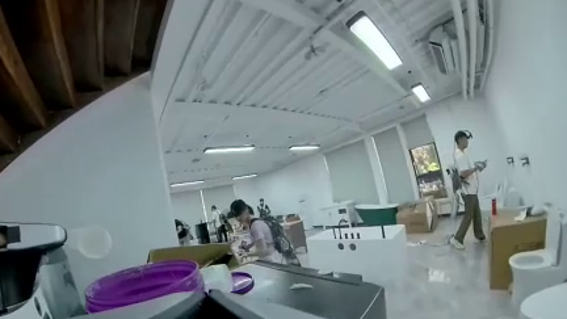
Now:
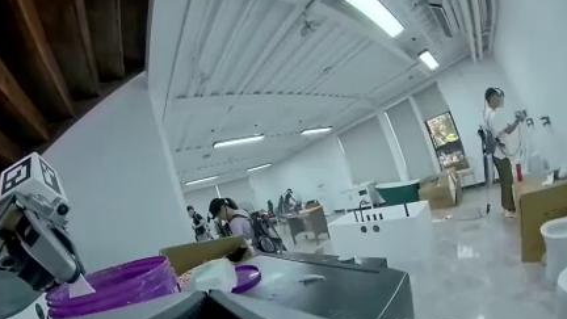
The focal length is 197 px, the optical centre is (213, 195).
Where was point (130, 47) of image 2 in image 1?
[140, 46]
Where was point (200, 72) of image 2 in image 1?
[202, 80]
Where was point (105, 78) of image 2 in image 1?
[110, 72]
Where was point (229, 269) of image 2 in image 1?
[227, 273]
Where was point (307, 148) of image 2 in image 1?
[293, 163]
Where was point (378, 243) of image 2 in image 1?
[354, 261]
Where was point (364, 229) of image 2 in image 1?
[341, 246]
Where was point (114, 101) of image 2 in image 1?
[116, 97]
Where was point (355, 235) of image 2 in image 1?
[332, 251]
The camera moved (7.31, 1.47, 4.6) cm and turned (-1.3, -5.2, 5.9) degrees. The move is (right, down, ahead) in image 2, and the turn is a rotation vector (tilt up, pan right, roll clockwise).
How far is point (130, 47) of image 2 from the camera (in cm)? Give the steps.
Match in image 1: (140, 46)
Lens distortion: too large to triangulate
Depth ≈ 140.8 cm
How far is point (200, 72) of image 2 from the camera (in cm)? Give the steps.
Match in image 1: (202, 80)
Lens distortion: too large to triangulate
Depth ≈ 208.7 cm
